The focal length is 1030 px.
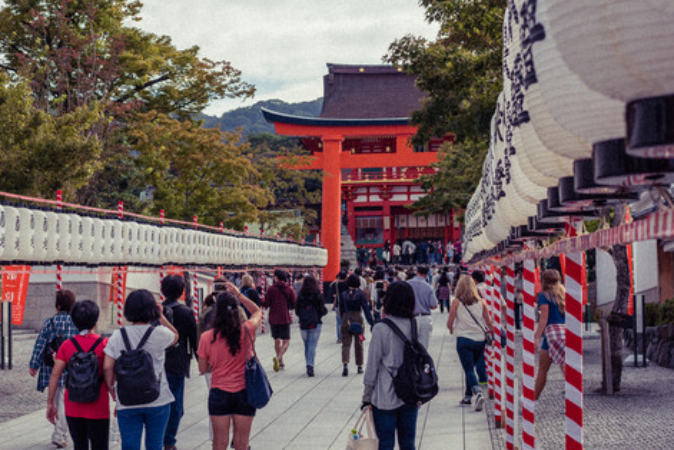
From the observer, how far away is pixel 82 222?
1579 cm

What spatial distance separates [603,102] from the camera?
10.4 feet

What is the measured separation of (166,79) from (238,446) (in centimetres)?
2242

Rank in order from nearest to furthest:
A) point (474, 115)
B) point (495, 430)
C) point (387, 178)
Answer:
point (495, 430), point (474, 115), point (387, 178)

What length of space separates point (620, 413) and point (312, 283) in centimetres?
629

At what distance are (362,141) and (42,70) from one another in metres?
30.4

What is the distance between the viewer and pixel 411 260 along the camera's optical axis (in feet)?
199

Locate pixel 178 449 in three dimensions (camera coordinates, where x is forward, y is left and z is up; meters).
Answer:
(10.74, 1.68, -2.38)

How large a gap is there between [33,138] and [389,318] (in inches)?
580

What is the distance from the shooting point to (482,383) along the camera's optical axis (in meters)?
14.5

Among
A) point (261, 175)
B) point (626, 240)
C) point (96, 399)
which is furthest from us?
point (261, 175)

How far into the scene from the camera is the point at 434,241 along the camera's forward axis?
212ft

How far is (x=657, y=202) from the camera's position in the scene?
4419 millimetres

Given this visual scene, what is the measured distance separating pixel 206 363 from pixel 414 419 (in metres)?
1.66

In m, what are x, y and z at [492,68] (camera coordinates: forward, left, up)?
(16.15, -2.30, 2.35)

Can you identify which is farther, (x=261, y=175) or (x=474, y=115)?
(x=261, y=175)

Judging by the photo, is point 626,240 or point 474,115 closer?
point 626,240

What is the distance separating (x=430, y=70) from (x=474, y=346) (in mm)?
4825

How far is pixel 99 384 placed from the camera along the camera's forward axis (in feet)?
24.7

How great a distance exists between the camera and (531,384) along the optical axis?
7.32 m

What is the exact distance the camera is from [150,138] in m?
27.7

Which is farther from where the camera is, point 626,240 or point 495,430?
point 495,430

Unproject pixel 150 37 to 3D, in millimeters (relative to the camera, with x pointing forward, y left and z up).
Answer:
(28353, 5173, 5195)
